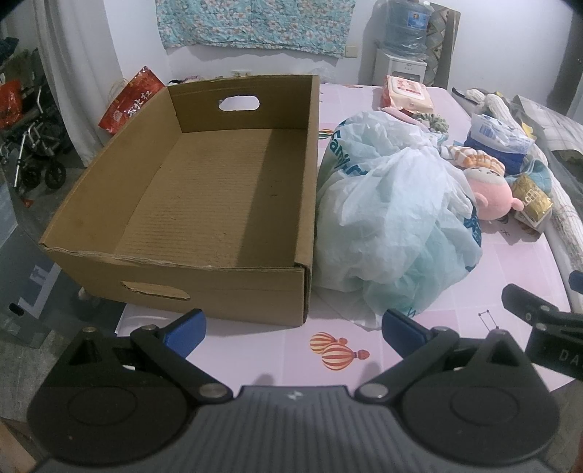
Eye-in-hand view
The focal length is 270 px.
Q: So how far away from us is the point at column 250, row 184 in this picture (inches)? Just the number.
A: 15.3
Q: how far the point at column 300, row 23 from the point at column 250, row 184
In inches, please. Just the number.
A: 67.1
Q: Depth of the point at column 132, row 236 from the viewer (inches)? Just the number.
A: 13.4
Q: depth of the point at column 277, row 376
In inches, please. Just the number.
A: 9.9
Q: How far apart are the point at column 386, row 274 and the point at column 159, row 271 in real space, point to point (inches)? Just the number.
A: 7.0
Q: What's the length of the vector from the point at column 132, row 236 to the point at column 292, row 109 (inches)? Just the number.
A: 13.3
